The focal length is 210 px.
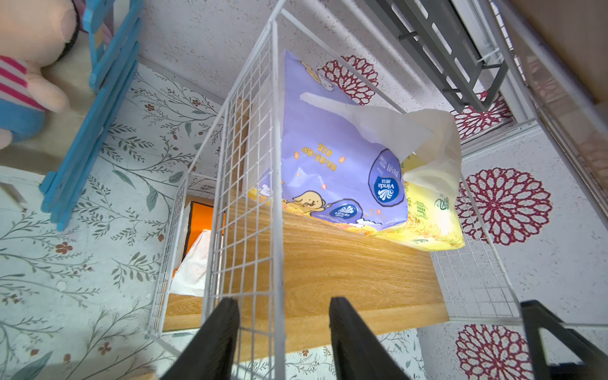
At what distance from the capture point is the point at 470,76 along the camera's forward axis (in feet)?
1.26

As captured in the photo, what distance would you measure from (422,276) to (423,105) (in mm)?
443

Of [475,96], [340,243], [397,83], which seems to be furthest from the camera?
[397,83]

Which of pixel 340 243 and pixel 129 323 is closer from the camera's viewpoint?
pixel 340 243

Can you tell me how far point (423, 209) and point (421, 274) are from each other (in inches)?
3.99

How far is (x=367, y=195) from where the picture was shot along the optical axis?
0.548 feet

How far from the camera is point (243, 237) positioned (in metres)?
0.14

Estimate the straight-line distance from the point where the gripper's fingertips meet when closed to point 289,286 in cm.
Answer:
5.4

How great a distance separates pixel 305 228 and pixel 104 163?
1.095ft

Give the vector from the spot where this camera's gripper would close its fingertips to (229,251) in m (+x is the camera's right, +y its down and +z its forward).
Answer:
(-0.039, -0.012, 0.044)

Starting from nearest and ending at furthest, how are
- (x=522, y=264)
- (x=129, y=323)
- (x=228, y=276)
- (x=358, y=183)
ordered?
(x=228, y=276) → (x=358, y=183) → (x=129, y=323) → (x=522, y=264)

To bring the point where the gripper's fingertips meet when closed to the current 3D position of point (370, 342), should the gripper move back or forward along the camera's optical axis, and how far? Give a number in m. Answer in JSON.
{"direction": "back", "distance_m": 0.031}

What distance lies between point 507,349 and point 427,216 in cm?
62.3

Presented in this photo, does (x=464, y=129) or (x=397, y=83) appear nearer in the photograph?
(x=397, y=83)

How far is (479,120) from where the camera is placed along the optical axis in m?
0.61

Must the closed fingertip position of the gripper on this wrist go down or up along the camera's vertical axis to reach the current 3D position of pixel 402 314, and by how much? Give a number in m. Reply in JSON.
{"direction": "down", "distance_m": 0.071}

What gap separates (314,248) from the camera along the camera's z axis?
174mm

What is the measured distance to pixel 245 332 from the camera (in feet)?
0.38

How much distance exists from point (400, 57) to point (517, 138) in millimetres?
449

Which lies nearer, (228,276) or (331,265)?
(228,276)

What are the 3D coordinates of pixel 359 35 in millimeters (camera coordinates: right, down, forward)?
(134, -273, 405)

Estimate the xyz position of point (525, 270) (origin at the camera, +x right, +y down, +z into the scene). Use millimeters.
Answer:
(596, 193, 535)

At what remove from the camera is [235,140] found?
16.5cm

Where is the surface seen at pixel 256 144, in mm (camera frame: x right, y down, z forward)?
(-22, -28, 144)

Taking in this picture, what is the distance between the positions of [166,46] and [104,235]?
1.156 feet

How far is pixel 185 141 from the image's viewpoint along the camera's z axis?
410mm

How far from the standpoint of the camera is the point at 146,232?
0.32m
